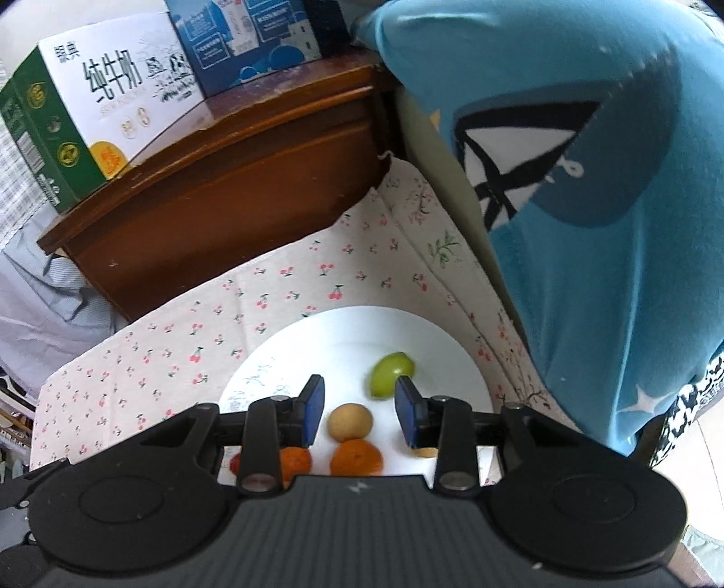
How far back from the spot at [389, 41] is the spot at [75, 244] along the optical axis? Roughly is fine. Reply in plain English.
The difference in camera distance, the spot at [75, 244] minus the spot at [389, 41], is 119 millimeters.
Now find how far the spot at [451, 80] is from the spot at [220, 112]. Roughly is fine. Reply in plain English.
The distance of the spot at [220, 112] from the spot at [451, 80] is about 252 millimeters.
depth from camera for the spot at [238, 363]
Roughly is fine. Reply in plain English.
The distance from the camera to the spot at [238, 363] is 291 millimeters.
From where this photo was taken, how far away is the spot at [220, 112]? Roughly is fine. Reply in plain English.
Measured from the camera, the spot at [220, 112] is 285 millimeters away.
Estimate the real-world distance between the spot at [389, 41] and the spot at [75, 244]. Roughly is fine. Reply in plain English.
In the real scene, the spot at [389, 41] and the spot at [75, 244] are separated by 439 millimeters, point to point.
